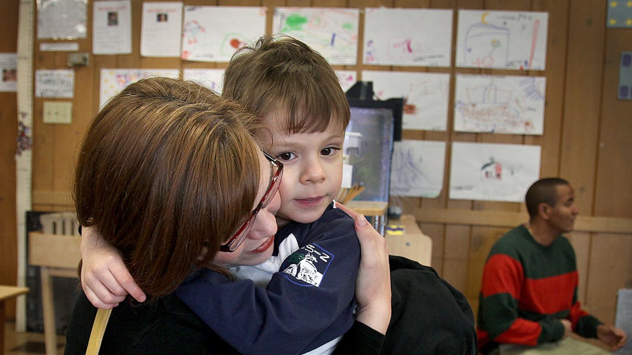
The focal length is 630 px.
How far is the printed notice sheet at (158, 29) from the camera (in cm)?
423.4
